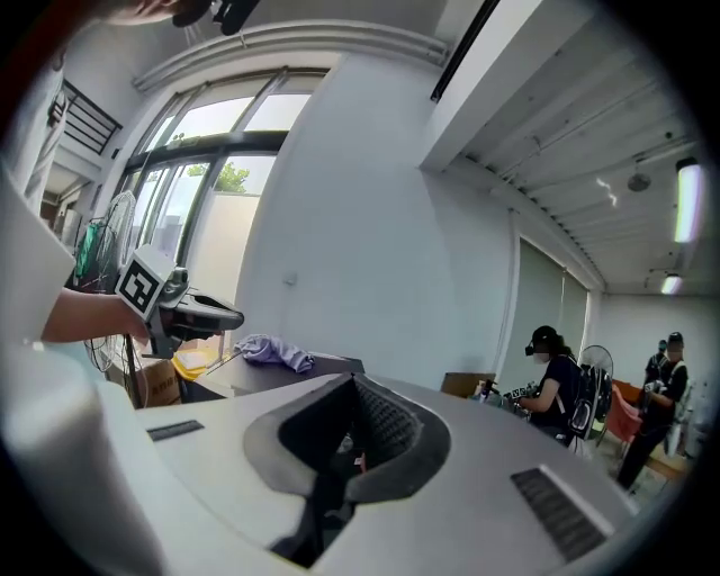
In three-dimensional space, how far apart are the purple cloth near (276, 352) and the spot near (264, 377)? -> 0.17 meters
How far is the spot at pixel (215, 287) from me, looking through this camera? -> 1.30 meters
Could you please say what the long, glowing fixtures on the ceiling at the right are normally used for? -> Lighting the room.
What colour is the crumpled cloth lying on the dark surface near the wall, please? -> The crumpled cloth is light purple.
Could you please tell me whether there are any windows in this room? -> Yes, there are.
